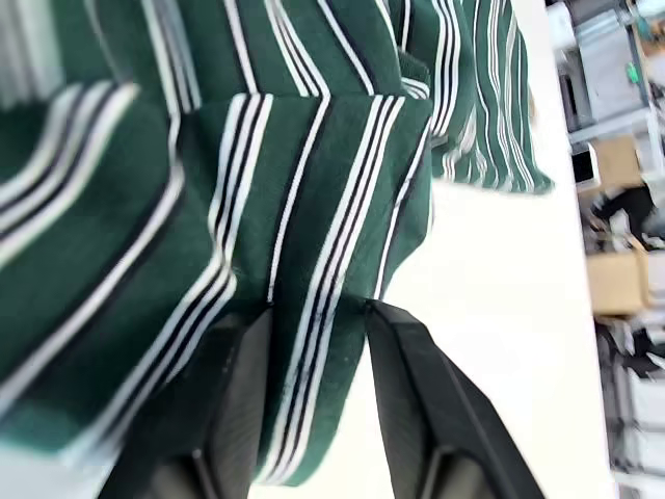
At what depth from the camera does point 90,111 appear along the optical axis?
0.221ft

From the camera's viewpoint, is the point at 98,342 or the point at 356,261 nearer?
the point at 98,342

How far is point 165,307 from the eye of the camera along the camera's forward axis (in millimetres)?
76

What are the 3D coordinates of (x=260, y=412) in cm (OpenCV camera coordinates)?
(-1.8, 3.6, 8.0)

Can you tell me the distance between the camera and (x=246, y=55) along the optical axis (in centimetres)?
8.7

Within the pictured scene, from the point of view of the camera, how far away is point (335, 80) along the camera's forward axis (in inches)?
4.12

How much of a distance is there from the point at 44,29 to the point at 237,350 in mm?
79

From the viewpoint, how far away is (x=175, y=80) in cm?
7.9

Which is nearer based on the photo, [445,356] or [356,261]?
[445,356]

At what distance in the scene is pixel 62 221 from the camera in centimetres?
6.5

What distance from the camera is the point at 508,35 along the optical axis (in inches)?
9.37

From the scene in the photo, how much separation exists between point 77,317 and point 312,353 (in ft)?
0.19

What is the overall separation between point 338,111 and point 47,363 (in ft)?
0.33

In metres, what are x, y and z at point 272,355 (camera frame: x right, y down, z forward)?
(-0.017, 0.024, 0.090)

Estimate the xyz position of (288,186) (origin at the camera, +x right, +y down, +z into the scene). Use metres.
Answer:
(-0.013, -0.025, 0.093)

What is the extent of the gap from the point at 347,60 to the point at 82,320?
0.360 feet

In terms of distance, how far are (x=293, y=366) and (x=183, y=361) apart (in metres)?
0.03

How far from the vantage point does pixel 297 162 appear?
9.4 centimetres

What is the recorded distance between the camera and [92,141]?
2.66 inches

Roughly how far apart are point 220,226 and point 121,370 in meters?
0.04

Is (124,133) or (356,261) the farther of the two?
(356,261)
